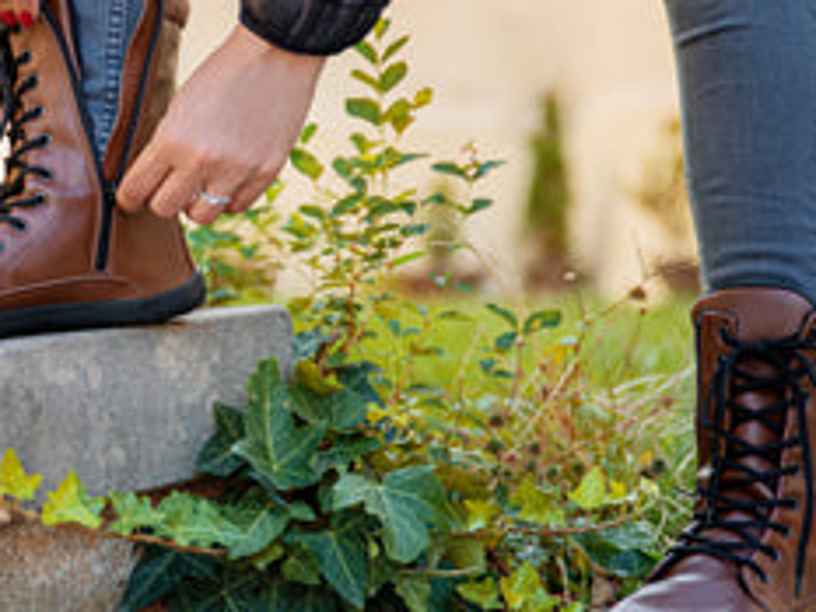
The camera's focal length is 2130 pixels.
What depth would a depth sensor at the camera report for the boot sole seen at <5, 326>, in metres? Around 1.34 m
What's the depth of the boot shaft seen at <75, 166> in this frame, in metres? Around 1.36 m
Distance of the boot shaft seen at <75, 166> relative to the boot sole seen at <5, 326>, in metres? Around 0.11 m
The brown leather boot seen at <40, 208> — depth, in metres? Around 1.35 m
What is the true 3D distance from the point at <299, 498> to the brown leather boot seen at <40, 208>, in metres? Around 0.25 m
